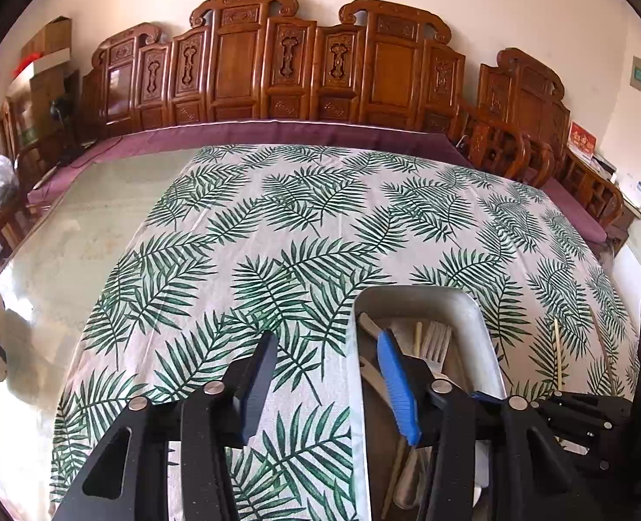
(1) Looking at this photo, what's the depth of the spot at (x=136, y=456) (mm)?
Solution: around 43 millimeters
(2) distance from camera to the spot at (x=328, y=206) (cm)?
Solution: around 39.6 centimeters
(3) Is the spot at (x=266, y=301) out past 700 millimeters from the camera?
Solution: no
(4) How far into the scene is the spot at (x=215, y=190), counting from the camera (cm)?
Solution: around 41.4 centimeters
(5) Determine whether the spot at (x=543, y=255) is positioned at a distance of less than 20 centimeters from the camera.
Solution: no
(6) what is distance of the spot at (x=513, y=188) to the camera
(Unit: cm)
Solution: around 54.7 centimeters
